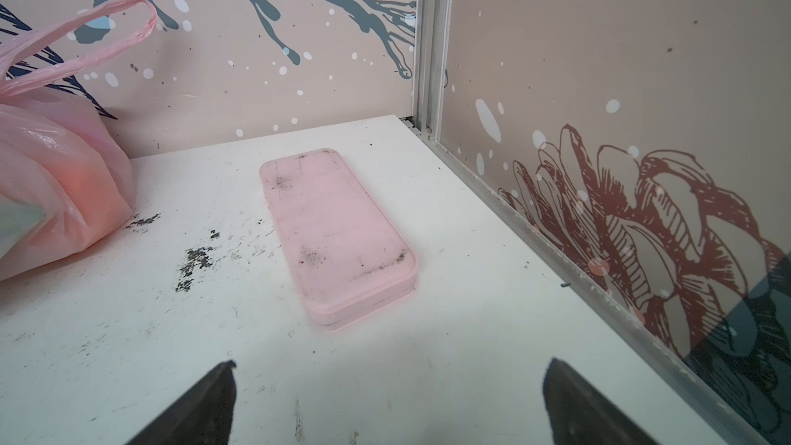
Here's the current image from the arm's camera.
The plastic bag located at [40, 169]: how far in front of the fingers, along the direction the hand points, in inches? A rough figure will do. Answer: around 6 in
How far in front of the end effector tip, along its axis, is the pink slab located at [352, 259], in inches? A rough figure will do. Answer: around 5 in
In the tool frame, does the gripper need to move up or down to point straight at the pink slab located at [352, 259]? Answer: down
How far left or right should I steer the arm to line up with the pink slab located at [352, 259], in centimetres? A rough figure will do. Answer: left: 3 cm
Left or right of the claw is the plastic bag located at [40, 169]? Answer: left
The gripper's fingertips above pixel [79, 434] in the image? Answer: yes
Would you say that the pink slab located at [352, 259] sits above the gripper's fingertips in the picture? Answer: yes
